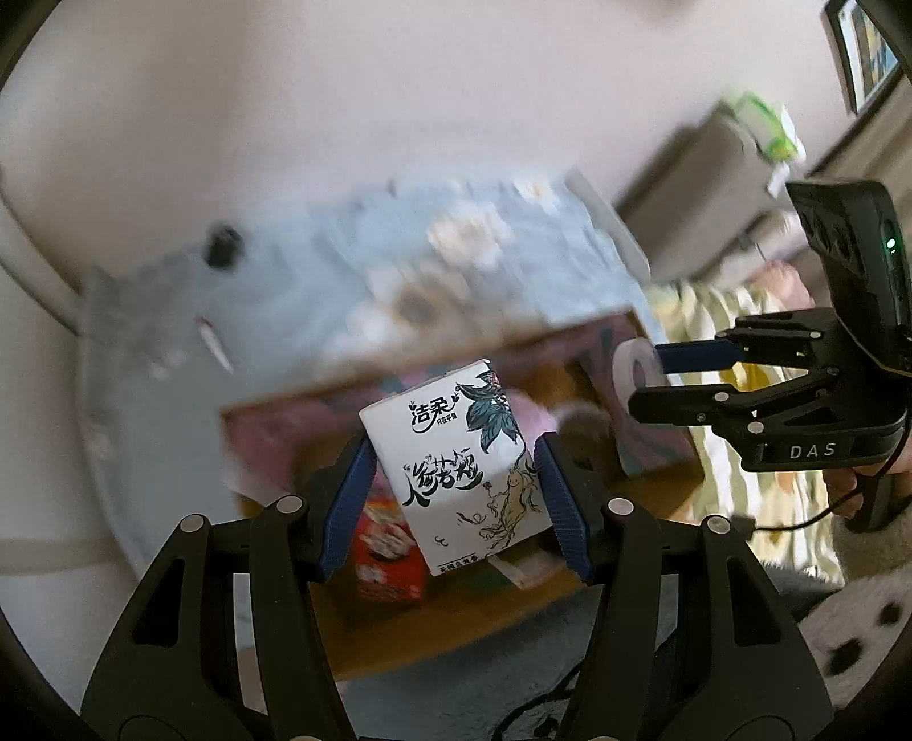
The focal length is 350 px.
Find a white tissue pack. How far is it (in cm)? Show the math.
Location: (456, 462)
Opposite edges: (395, 495), (524, 441)
Size in the image = sqrt((524 - 395)^2 + (495 - 441)^2) = 140 px
Real size: about 4.6 cm
Depth = focal length * real size / size in the image = 350 * 4.6 / 140 = 11.5 cm
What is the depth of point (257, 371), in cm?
27.7
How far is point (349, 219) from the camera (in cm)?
34.8
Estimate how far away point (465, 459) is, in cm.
11.1
